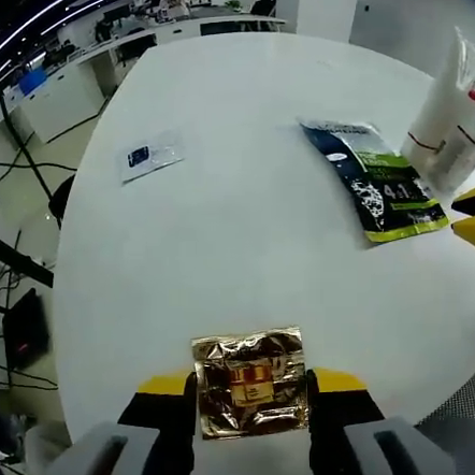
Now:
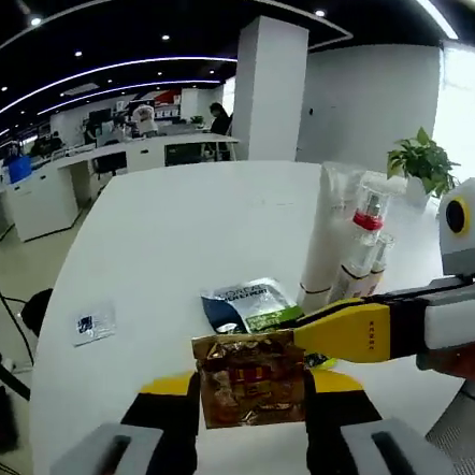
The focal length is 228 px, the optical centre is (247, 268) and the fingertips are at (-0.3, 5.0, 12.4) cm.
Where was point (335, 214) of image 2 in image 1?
[460, 78]
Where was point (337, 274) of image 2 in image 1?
[452, 134]
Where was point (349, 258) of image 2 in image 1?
[468, 123]
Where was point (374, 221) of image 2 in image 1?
out of view
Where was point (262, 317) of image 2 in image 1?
[372, 155]
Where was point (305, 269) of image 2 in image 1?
[420, 119]
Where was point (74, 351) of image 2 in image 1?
[122, 190]
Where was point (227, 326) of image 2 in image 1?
[335, 155]
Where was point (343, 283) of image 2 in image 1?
[457, 144]
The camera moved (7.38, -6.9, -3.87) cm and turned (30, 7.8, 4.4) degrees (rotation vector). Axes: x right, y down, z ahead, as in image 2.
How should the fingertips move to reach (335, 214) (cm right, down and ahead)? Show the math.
In image 1: (460, 78)
Lens distortion: too large to triangulate
Depth by eye ≈ 21.3 cm
Right of the camera ≈ 8.9 cm
Down from the camera ≈ -5.5 cm
Offset = (right, down, depth) - fingertips = (8.9, -5.5, 21.3) - (-0.3, 5.0, 12.4) = (9.2, -10.5, 8.9) cm
Between the fingers? no
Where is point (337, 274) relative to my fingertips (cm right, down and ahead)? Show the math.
In image 1: (452, 134)
Lens distortion: too large to triangulate
Depth by eye ≈ 23.8 cm
Right of the camera ≈ 10.0 cm
Down from the camera ≈ 0.7 cm
Offset = (right, down, depth) - fingertips = (10.0, 0.7, 23.8) - (-0.3, 5.0, 12.4) = (10.3, -4.3, 11.4) cm
Between the fingers? no
